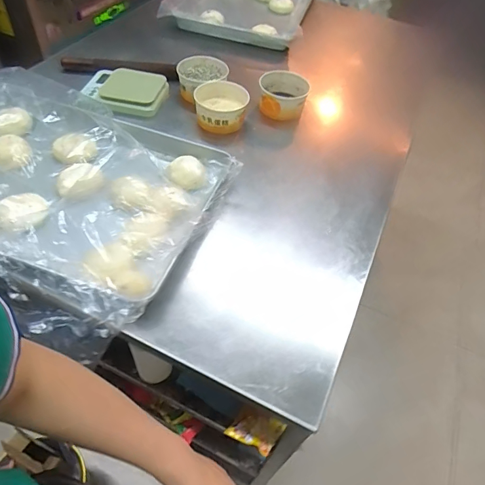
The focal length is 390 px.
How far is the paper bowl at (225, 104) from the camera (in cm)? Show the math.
Opposite edges: (194, 99), (250, 99)
Actual size ≈ 13.8 cm
Size in the image = 250 - 194 = 56 px
Distance = focal length × actual size / size in the image = 390 × 13.8 / 56 = 96.1 cm
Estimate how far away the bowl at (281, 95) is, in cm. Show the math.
Opposite edges: (259, 86), (310, 86)
Actual size ≈ 13.3 cm
Size in the image = 310 - 259 = 51 px
Distance = focal length × actual size / size in the image = 390 × 13.3 / 51 = 101.7 cm
